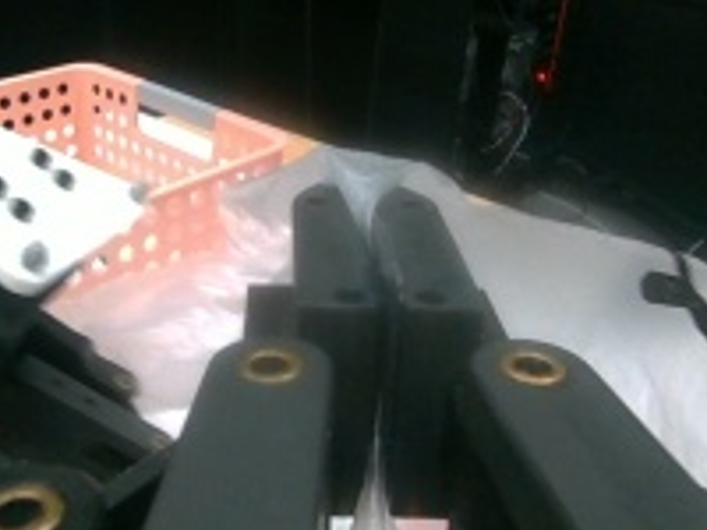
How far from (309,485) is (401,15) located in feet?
4.971

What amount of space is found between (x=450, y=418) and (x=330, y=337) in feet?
0.048

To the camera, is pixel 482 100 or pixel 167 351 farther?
pixel 482 100

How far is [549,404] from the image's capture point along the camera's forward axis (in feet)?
0.223

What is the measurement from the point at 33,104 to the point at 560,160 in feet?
5.817

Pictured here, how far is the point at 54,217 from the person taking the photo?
0.158 metres

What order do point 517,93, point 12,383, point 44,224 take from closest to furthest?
point 44,224 < point 12,383 < point 517,93

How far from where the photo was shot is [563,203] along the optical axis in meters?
2.034

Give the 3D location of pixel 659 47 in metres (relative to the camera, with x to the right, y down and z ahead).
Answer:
(0.696, -0.500, 1.784)

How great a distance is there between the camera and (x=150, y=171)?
0.513m

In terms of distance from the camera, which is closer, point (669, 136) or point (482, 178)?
point (669, 136)

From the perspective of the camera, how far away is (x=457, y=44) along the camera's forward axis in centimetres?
166.3

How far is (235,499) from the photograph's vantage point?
5.6 cm

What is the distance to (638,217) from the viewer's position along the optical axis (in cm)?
194.1

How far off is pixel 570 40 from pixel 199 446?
2.099 m

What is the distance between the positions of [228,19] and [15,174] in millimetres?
1431

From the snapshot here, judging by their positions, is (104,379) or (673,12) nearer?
(104,379)

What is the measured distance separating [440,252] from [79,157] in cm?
51.0

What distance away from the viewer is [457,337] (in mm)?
80

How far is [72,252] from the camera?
0.156 meters

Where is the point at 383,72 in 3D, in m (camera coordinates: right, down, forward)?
(0.057, -0.381, 1.507)

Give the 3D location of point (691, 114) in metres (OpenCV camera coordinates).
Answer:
(0.750, -0.338, 1.756)

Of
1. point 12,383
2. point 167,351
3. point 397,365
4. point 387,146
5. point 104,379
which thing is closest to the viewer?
point 397,365
